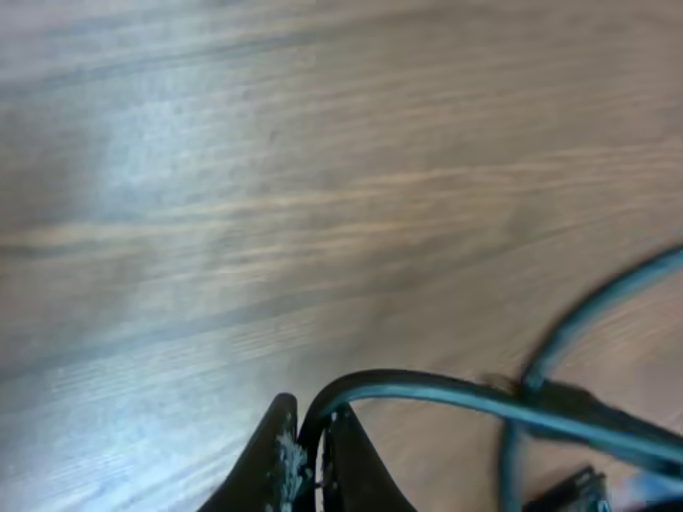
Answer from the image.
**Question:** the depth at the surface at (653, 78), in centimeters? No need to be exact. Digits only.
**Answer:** 48

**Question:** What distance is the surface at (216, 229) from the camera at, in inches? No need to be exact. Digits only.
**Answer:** 11

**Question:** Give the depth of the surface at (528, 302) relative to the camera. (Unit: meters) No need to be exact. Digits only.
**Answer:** 0.45

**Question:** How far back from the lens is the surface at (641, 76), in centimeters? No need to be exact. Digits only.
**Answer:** 47

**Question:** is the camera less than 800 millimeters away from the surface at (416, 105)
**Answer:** Yes

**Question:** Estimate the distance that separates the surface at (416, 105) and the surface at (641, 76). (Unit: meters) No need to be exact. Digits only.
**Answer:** 0.28

